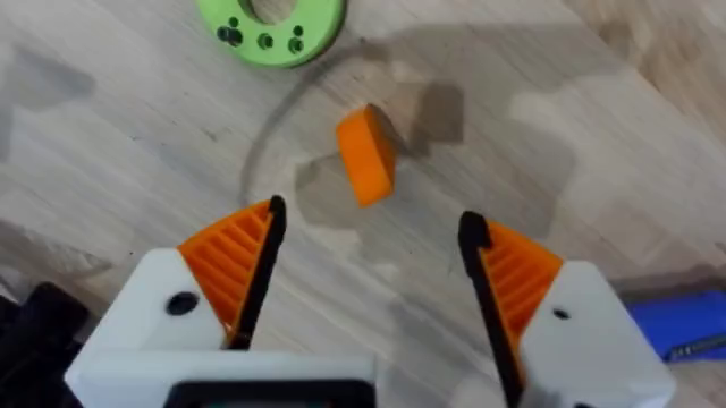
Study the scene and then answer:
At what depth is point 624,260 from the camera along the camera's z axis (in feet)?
1.011

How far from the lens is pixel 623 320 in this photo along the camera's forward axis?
0.154m

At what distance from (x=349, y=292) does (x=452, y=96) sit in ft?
0.559

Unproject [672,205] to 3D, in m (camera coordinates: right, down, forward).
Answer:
(0.214, 0.005, 0.292)

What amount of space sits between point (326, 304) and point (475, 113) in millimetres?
189

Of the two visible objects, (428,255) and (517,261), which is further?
(428,255)

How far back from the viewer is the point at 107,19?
27.7cm

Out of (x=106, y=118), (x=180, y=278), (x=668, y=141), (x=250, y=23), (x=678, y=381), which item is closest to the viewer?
(x=180, y=278)

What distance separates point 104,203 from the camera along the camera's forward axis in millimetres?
322

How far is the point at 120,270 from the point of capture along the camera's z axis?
13.45 inches

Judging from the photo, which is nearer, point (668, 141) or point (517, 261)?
point (517, 261)

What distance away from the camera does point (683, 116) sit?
0.893ft

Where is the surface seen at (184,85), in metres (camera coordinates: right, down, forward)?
(-0.127, -0.078, 0.288)

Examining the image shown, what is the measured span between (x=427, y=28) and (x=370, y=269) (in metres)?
0.179

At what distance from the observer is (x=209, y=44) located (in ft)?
0.910

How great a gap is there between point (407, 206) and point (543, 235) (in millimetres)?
103

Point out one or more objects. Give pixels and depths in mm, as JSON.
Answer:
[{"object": "screwdriver", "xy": [698, 348], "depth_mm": 281}, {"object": "green disc", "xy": [272, 17], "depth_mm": 269}]

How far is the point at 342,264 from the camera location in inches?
12.83
